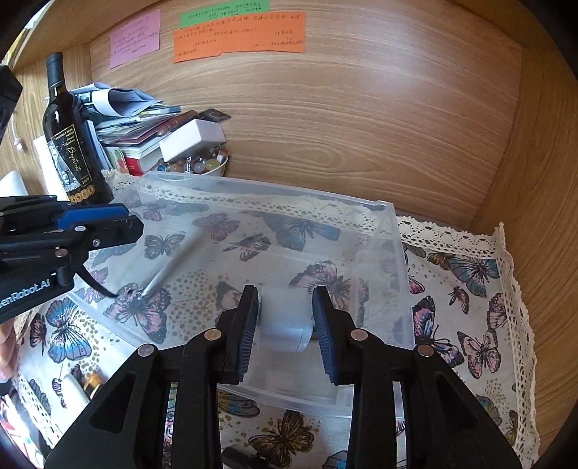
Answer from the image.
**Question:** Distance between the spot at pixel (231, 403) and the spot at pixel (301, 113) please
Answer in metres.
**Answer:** approximately 0.33 metres

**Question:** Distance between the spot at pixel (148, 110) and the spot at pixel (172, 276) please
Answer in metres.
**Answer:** approximately 0.27 metres

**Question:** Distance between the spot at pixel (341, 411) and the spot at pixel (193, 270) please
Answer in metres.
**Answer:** approximately 0.18 metres

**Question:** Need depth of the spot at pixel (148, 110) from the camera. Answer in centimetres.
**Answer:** approximately 26 centimetres

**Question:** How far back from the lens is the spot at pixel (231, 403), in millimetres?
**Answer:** approximately 122 millimetres

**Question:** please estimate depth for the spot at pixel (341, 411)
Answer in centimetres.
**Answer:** approximately 12 centimetres

